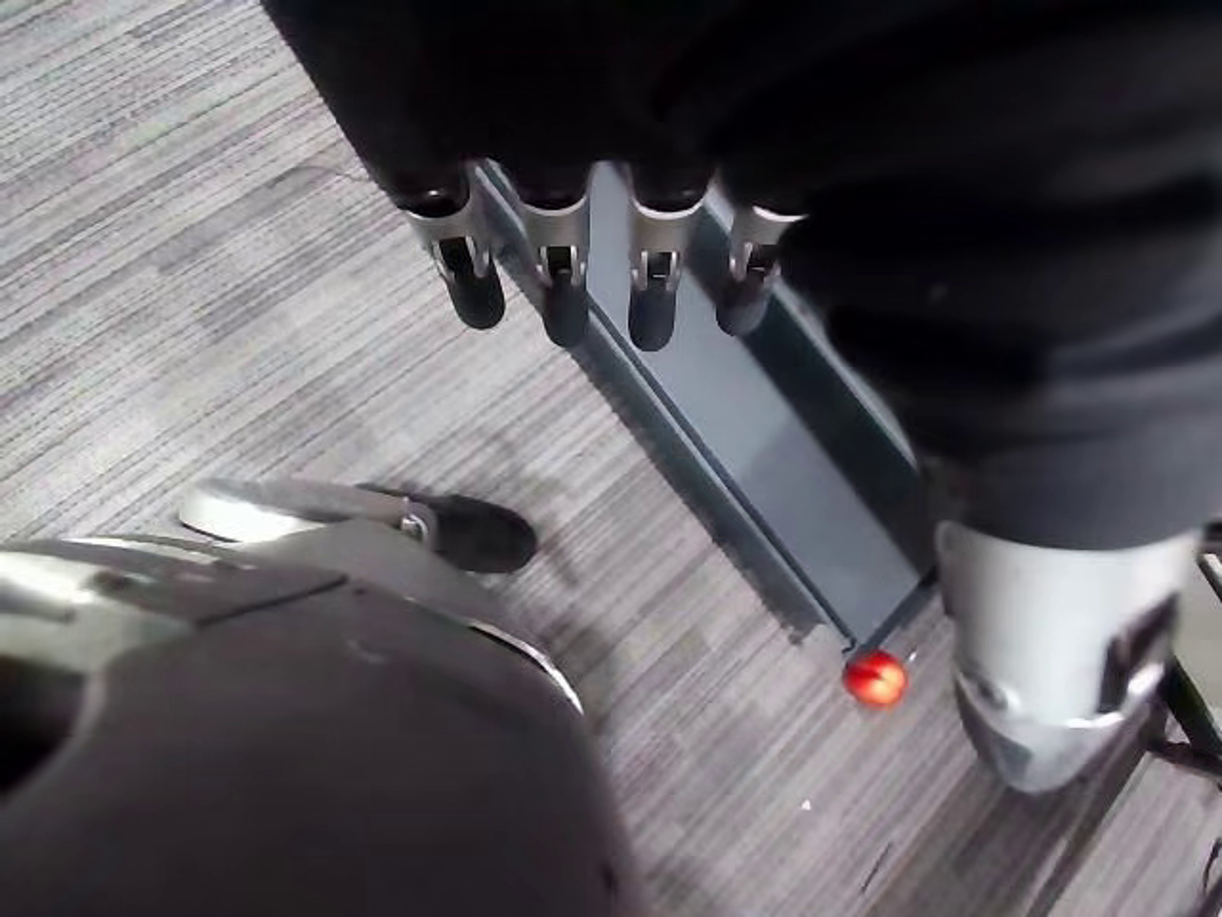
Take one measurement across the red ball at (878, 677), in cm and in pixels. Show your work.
Actual size ≈ 5.7 cm
Opposite edges: (857, 699), (896, 660)
Apparent size = √((896 - 857)² + (699 - 660)²) = 55 px
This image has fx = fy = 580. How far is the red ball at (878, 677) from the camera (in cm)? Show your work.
Distance = focal length × actual size / apparent size = 580 × 5.7 / 55 = 60.1 cm
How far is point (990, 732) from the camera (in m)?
0.102
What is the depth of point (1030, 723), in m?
0.096
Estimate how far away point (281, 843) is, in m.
0.081
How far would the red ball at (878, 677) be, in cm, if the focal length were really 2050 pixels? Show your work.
Distance = focal length × actual size / apparent size = 2050 × 5.7 / 55 = 212.5 cm
